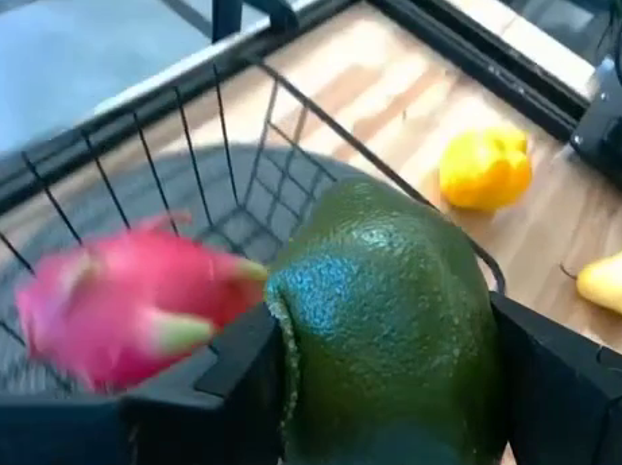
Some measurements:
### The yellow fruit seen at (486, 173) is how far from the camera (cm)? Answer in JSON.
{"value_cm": 37.6}

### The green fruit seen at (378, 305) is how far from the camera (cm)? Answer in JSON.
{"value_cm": 8.3}

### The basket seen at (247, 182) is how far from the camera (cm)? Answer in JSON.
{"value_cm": 37.5}

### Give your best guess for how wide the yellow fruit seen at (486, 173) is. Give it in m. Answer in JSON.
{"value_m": 0.081}

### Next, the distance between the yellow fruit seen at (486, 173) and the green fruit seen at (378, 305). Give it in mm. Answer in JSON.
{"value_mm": 319}

